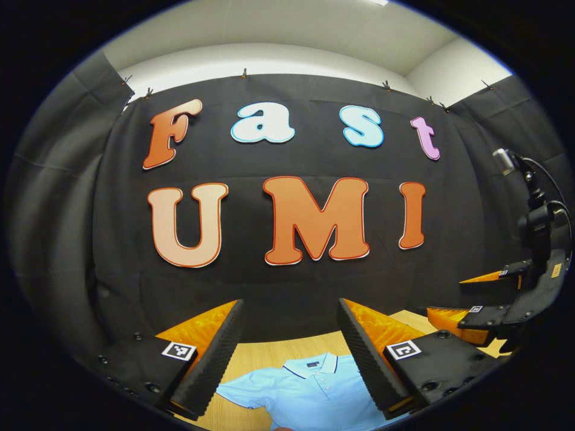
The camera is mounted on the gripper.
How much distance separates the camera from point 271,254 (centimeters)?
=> ~59.5 cm
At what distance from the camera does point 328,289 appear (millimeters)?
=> ~611 mm
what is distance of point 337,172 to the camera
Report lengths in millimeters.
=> ~638 mm
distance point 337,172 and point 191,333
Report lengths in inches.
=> ~25.7 in
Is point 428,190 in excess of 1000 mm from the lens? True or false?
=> false
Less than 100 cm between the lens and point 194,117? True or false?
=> true
